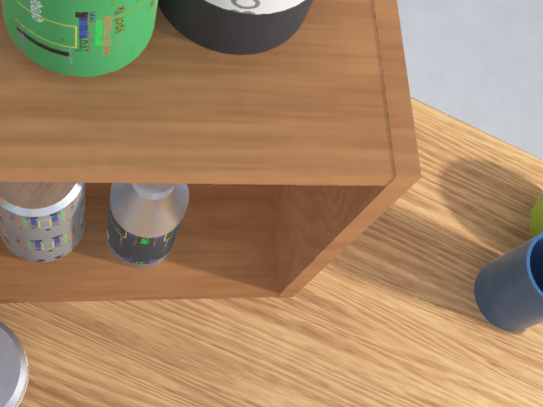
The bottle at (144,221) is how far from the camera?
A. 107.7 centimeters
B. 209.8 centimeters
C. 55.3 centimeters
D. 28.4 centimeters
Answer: C. 55.3 centimeters
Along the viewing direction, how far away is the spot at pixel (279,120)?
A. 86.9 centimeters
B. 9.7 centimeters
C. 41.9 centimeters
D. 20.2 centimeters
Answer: C. 41.9 centimeters
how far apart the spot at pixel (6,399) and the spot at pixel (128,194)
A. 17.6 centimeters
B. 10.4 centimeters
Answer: A. 17.6 centimeters
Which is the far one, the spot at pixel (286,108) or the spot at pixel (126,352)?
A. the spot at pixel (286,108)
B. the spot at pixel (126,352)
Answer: B. the spot at pixel (126,352)
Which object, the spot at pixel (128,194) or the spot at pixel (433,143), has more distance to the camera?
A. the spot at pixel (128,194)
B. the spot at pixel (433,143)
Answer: B. the spot at pixel (433,143)
